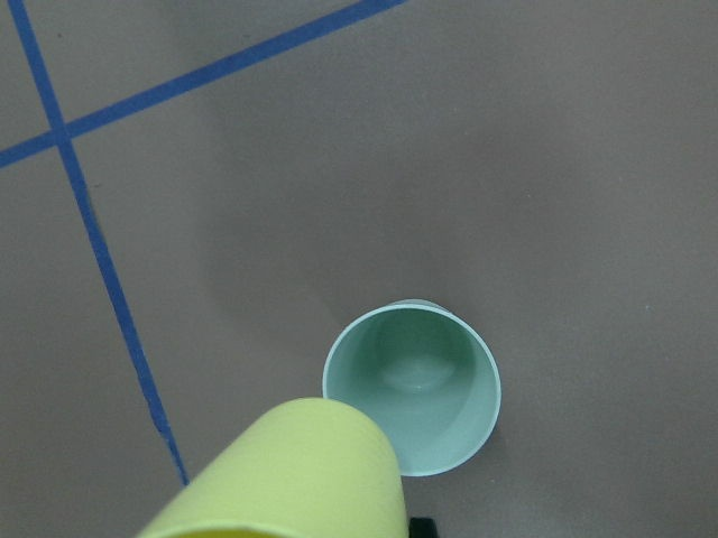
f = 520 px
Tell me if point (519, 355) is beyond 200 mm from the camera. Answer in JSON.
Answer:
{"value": true}
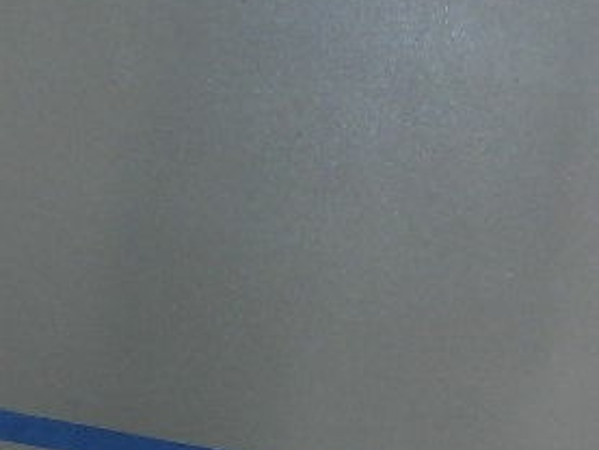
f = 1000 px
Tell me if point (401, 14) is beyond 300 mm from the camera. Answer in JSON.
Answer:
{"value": true}
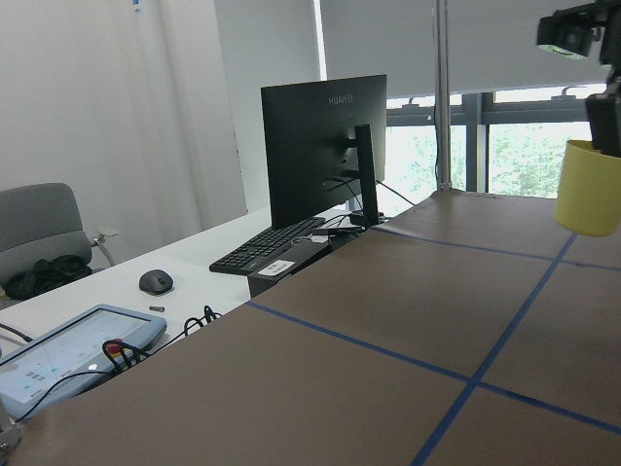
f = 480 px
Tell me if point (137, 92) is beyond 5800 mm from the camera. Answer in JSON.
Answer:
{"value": false}
